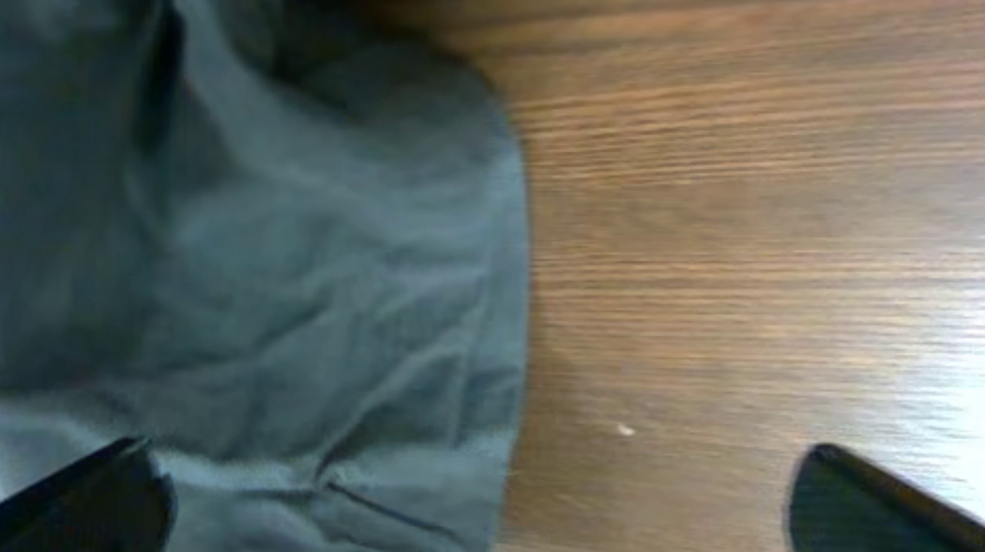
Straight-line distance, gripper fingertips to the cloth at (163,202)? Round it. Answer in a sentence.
Distance from the claw tips to the cloth is estimated at 14 centimetres.
